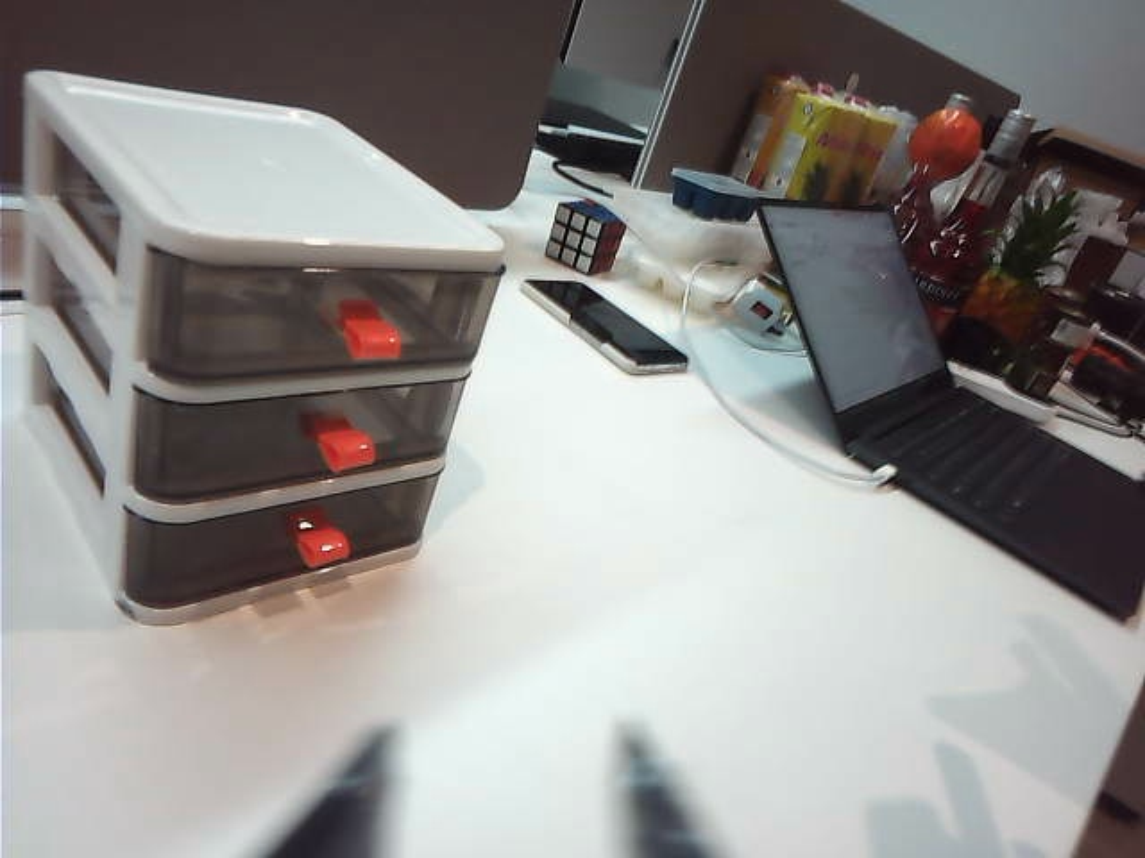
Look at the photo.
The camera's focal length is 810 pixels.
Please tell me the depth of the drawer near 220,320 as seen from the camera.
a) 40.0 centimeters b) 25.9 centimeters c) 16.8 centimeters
b

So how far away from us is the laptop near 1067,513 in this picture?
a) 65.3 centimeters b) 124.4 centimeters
a

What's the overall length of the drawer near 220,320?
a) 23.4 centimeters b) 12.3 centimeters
b

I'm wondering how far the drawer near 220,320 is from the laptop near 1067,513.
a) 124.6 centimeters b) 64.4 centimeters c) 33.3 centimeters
b

